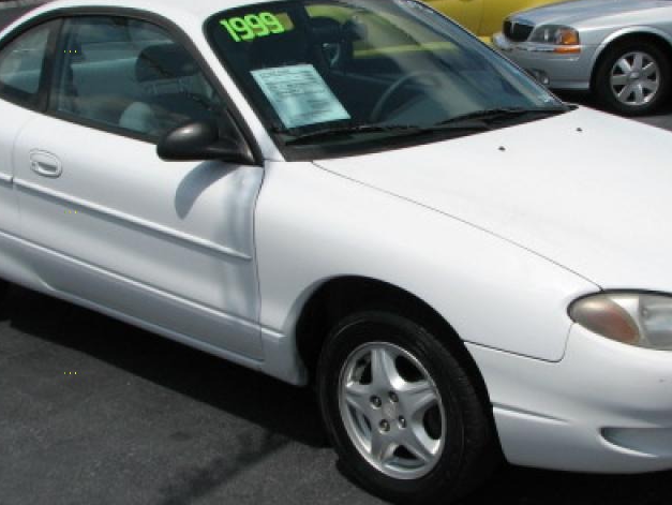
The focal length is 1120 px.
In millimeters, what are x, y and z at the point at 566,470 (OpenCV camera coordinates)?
(660, 623, 3194)

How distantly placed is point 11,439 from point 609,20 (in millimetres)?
7384

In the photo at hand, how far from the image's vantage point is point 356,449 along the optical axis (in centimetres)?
359

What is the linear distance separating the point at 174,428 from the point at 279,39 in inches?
58.6

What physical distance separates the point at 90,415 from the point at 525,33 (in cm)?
723

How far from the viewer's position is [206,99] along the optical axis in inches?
161

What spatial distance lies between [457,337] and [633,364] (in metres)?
0.54

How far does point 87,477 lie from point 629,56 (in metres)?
7.55

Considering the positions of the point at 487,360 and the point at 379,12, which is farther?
the point at 379,12

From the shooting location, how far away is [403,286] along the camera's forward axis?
3.30 metres

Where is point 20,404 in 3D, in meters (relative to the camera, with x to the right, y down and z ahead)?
(-1.21, 0.59, 4.41)

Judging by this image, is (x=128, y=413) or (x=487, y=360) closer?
(x=487, y=360)

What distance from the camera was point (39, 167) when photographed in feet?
14.8

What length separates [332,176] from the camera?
364 centimetres

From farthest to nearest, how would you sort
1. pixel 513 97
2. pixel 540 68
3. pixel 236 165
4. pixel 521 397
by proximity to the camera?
pixel 540 68, pixel 513 97, pixel 236 165, pixel 521 397

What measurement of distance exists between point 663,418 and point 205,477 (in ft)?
5.08

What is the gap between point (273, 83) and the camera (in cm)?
401

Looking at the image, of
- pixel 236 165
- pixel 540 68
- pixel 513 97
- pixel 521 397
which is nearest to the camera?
pixel 521 397

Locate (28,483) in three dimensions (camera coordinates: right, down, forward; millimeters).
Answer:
(-1012, 760, 3777)

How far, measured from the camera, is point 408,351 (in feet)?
11.0

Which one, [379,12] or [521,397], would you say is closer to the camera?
[521,397]

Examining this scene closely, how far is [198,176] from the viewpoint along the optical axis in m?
3.93

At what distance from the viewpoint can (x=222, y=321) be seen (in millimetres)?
3922
